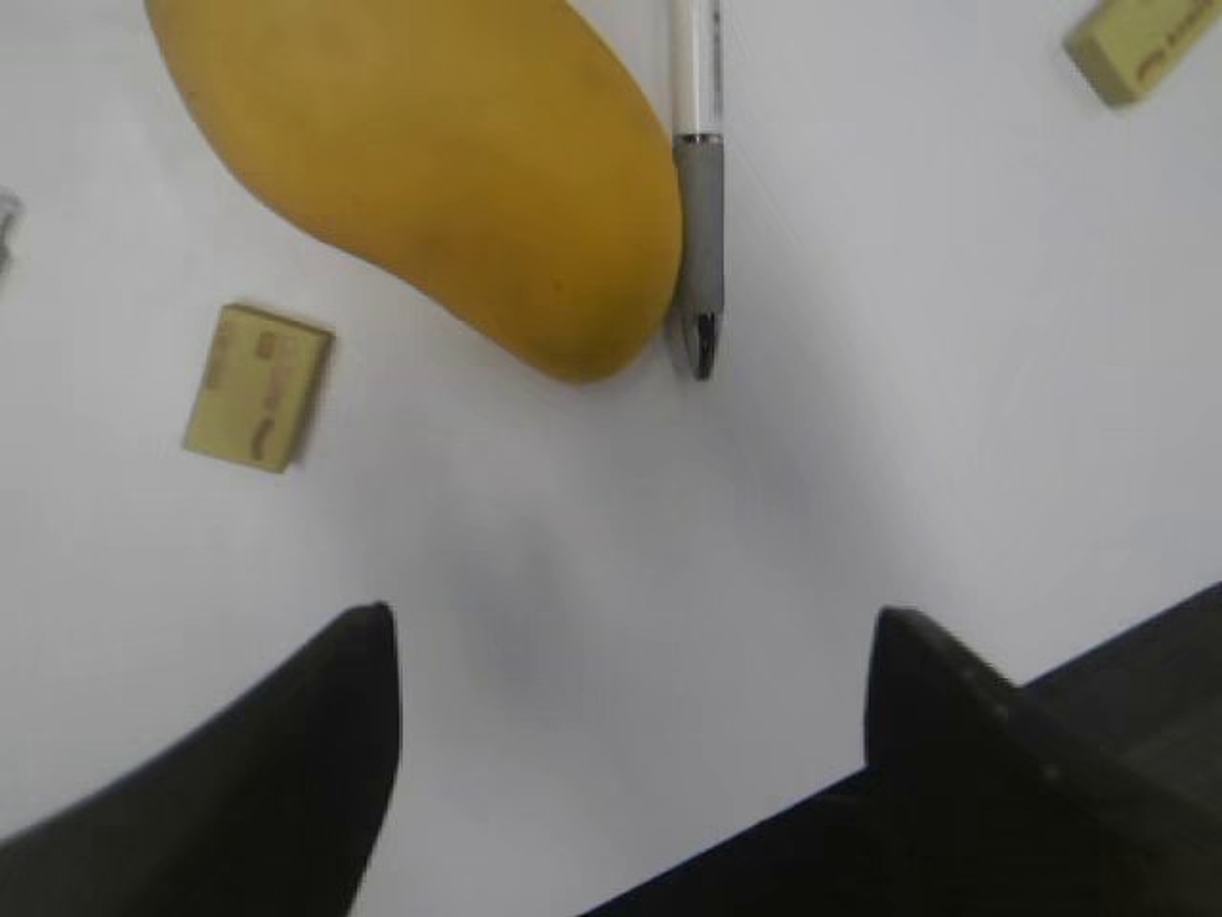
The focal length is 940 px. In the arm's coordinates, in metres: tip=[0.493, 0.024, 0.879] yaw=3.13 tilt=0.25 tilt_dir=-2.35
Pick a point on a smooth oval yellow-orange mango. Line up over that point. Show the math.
Smooth oval yellow-orange mango: at (468, 144)
Where the gripper would land: (547, 473)
Offset right in the picture ≈ -0.018 m
Offset up in the picture ≈ 0.070 m
Picture right, in the arm's axes = (cos(yaw), sin(yaw)) = (cos(3.13), sin(3.13)) = (-1.000, 0.012)
Picture up, in the arm's axes = (-sin(yaw), cos(yaw)) = (-0.012, -1.000)
Move = offset right * picture right + offset up * picture up = -0.018 * (-1.000, 0.012) + 0.070 * (-0.012, -1.000) = (0.017, -0.070) m
Goal = tip + move = (0.493, 0.024) + (0.017, -0.070) = (0.510, -0.046) m
Distance to move = sqrt(0.017^2 + (-0.070)^2) = 0.072 m
Already lined up (within 0.02 m)? 0.072 >= 0.02, so no
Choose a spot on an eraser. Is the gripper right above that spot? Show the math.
Eraser: at (270, 358)
Where the gripper would land: (547, 473)
Offset right in the picture ≈ -0.058 m
Offset up in the picture ≈ 0.029 m
Picture right, in the arm's axes = (cos(yaw), sin(yaw)) = (cos(3.13), sin(3.13)) = (-1.000, 0.012)
Picture up, in the arm's axes = (-sin(yaw), cos(yaw)) = (-0.012, -1.000)
Move = offset right * picture right + offset up * picture up = -0.058 * (-1.000, 0.012) + 0.029 * (-0.012, -1.000) = (0.058, -0.030) m
Goal = tip + move = (0.493, 0.024) + (0.058, -0.030) = (0.551, -0.006) m
Distance to move = sqrt(0.058^2 + (-0.030)^2) = 0.065 m
Lined up (within 0.02 m)? 0.065 >= 0.02, so no
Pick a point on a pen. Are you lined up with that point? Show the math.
Pen: at (690, 62)
Where the gripper would land: (547, 473)
Offset right in the picture ≈ 0.030 m
Offset up in the picture ≈ 0.091 m
Picture right, in the arm's axes = (cos(yaw), sin(yaw)) = (cos(3.13), sin(3.13)) = (-1.000, 0.012)
Picture up, in the arm's axes = (-sin(yaw), cos(yaw)) = (-0.012, -1.000)
Move = offset right * picture right + offset up * picture up = 0.030 * (-1.000, 0.012) + 0.091 * (-0.012, -1.000) = (-0.031, -0.091) m
Goal = tip + move = (0.493, 0.024) + (-0.031, -0.091) = (0.462, -0.067) m
Distance to move = sqrt((-0.031)^2 + (-0.091)^2) = 0.096 m
Lined up (within 0.02 m)? 0.096 >= 0.02, so no
